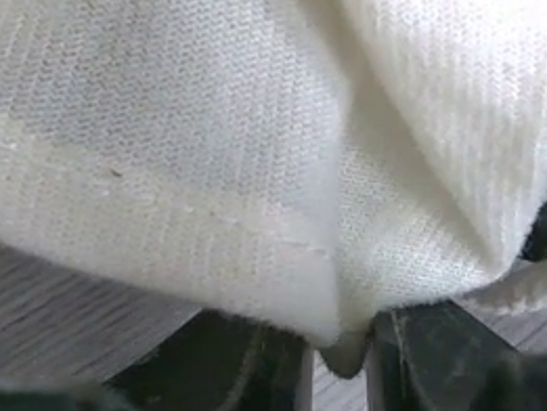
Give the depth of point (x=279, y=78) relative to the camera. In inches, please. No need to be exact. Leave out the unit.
3
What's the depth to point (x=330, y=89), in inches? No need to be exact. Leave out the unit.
3
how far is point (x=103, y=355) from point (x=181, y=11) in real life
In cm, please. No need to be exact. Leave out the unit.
11
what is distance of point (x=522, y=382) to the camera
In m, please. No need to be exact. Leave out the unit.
0.03
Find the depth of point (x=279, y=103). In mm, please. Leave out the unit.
86
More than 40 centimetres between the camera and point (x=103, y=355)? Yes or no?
no
